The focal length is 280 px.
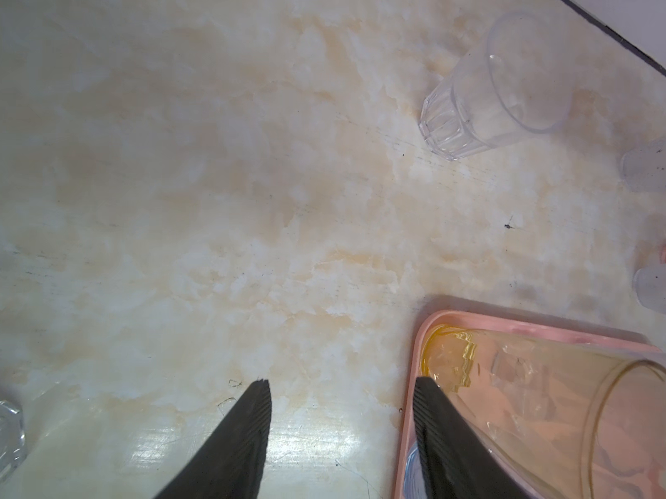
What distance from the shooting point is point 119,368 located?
7.42 inches

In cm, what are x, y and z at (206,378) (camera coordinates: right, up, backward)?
(-8.9, -8.5, -20.4)

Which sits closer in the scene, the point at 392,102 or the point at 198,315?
the point at 198,315

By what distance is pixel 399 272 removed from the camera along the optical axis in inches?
9.99

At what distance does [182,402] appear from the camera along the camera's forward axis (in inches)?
7.84

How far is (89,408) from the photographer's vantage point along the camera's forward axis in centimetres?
18.4

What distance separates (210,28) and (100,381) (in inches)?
9.60

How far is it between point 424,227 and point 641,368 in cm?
16.2

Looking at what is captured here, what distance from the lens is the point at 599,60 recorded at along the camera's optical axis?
356 mm

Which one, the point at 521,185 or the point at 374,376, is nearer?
the point at 374,376

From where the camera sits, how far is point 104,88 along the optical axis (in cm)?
18.8

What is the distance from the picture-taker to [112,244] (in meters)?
0.188

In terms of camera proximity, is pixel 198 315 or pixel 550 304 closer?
pixel 198 315

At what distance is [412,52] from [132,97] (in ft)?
0.798

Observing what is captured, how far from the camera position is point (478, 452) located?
0.064m

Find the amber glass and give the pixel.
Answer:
[542,401]

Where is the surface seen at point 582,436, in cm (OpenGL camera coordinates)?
(10.7, -7.4, -12.0)

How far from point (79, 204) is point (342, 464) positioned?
260 mm
